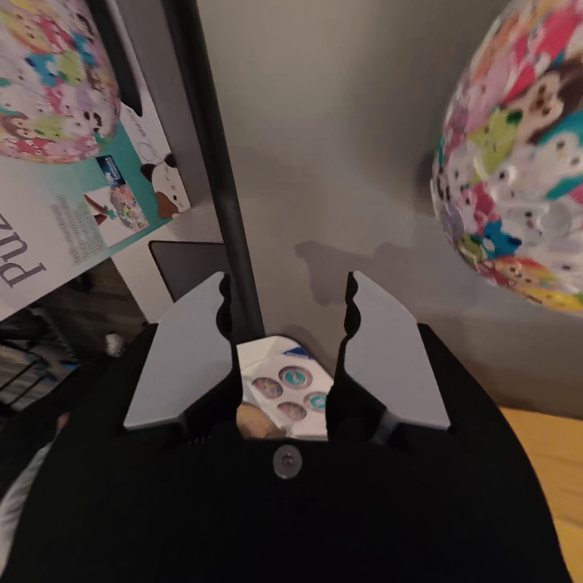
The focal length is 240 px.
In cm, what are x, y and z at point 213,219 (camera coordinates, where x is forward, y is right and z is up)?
(22.5, -7.2, 6.7)

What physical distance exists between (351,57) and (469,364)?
0.914ft

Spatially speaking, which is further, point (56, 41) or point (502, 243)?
point (56, 41)

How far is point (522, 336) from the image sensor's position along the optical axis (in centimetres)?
21.7

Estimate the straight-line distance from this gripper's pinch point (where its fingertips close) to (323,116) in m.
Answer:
0.108

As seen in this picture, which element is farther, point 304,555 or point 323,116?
point 323,116

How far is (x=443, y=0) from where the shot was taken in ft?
0.393

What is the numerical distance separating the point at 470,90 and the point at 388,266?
140 mm

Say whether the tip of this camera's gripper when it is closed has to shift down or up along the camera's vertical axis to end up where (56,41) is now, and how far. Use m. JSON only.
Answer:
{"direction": "up", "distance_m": 0.115}

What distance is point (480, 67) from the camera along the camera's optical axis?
0.254 ft

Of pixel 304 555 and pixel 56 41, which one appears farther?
pixel 56 41

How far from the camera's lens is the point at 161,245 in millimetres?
259

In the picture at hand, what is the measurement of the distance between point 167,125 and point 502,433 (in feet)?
0.822

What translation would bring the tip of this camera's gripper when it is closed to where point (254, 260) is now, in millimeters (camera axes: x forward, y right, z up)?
(98, -35, 21)

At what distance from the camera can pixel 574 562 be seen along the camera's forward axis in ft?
0.916

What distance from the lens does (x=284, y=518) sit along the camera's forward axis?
4.2 cm

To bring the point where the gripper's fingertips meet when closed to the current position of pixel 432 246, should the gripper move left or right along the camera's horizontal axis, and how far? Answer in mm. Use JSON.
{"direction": "right", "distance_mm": 111}

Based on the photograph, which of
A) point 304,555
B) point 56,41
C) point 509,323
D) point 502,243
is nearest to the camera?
point 304,555

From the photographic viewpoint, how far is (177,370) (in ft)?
0.237

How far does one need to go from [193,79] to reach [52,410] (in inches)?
62.25

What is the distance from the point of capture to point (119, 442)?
56 mm

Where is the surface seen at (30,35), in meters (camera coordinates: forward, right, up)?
(0.113, -0.120, 0.118)

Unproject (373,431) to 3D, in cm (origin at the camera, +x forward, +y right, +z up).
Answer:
(6.7, 2.2, -3.8)

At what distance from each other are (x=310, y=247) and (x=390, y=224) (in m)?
0.067

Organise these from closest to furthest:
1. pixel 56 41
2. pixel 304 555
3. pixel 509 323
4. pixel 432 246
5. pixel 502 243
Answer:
pixel 304 555
pixel 502 243
pixel 56 41
pixel 432 246
pixel 509 323

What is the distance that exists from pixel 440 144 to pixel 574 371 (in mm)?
269

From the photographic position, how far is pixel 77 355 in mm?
2045
